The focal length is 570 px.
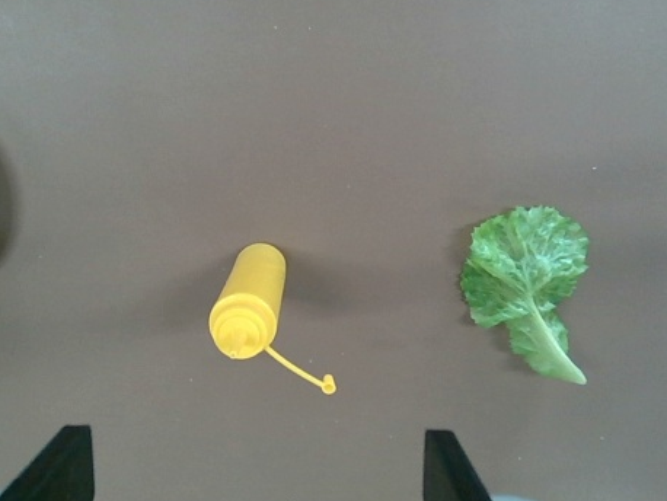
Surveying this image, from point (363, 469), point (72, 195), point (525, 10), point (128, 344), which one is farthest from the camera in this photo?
point (363, 469)

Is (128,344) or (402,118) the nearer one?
(402,118)

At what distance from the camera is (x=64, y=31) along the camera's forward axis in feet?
1.50

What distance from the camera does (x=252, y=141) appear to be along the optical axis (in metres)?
0.49

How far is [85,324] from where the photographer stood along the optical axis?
1.766 feet

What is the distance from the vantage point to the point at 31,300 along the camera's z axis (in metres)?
0.53

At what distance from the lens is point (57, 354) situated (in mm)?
547

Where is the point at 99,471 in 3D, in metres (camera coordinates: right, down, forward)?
(-0.250, 0.235, 0.589)

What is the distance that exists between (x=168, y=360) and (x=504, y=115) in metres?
0.39

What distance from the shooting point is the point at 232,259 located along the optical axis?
52.4 cm

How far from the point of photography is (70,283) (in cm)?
52.5

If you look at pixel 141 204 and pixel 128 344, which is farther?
pixel 128 344

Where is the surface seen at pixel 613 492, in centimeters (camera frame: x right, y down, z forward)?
(29.5, 25.6, 61.6)

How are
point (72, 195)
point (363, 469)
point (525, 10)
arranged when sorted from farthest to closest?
point (363, 469)
point (72, 195)
point (525, 10)

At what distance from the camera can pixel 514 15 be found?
469mm

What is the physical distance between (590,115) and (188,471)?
1.715 ft

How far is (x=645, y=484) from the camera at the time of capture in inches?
24.14

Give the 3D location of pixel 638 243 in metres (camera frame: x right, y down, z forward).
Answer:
(0.280, -0.006, 0.533)

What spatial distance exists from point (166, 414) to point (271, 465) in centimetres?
12.2

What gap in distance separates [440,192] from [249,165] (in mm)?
173

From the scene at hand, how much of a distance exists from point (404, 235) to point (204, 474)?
12.97 inches

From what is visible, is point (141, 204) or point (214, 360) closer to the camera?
point (141, 204)

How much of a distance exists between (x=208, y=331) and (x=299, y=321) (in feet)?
0.29
